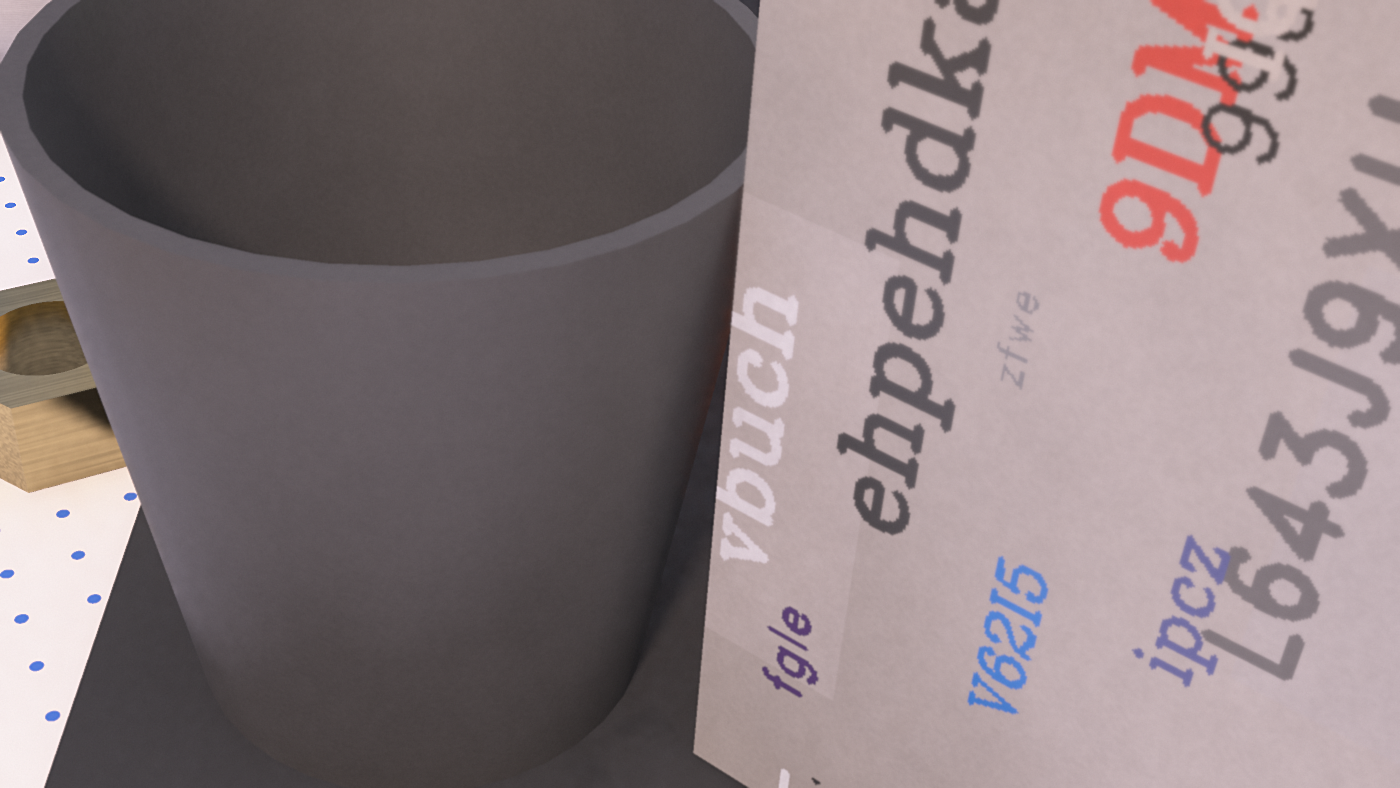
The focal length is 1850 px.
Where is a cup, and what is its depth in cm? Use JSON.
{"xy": [398, 423], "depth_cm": 19.4}
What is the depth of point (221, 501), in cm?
20.9
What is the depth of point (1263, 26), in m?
0.154
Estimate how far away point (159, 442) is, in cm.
20.9
